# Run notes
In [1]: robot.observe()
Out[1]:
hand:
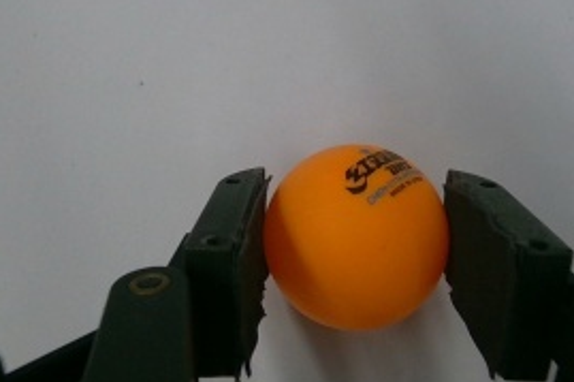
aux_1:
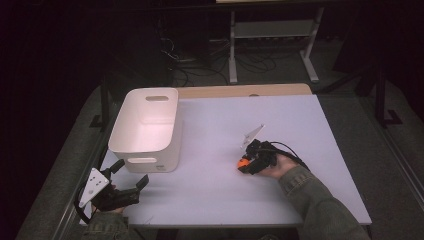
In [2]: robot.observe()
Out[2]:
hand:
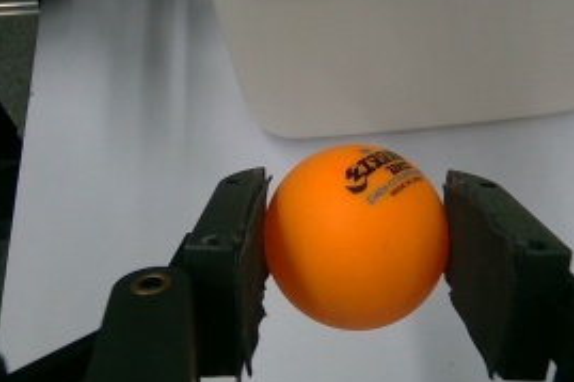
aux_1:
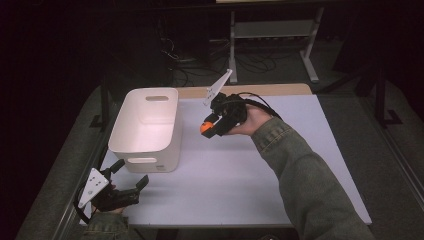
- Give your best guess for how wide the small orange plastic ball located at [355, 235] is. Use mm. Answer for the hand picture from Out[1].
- The small orange plastic ball located at [355, 235] has a width of 32 mm.
